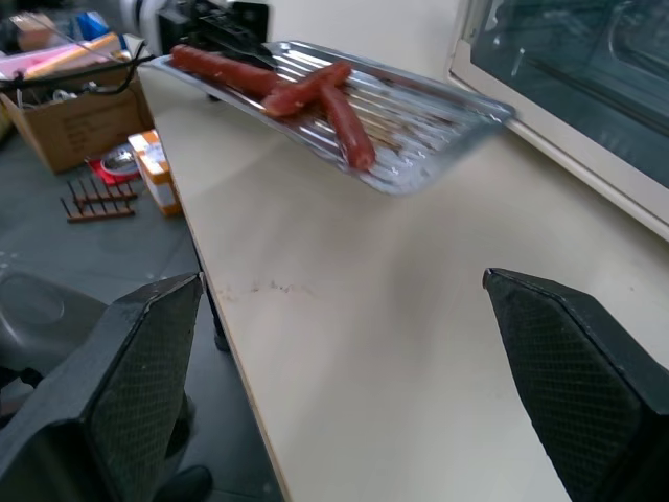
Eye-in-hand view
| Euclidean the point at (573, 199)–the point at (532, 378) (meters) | 0.287 |
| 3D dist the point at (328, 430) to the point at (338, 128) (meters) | 0.155 |
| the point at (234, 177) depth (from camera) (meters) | 0.329 |
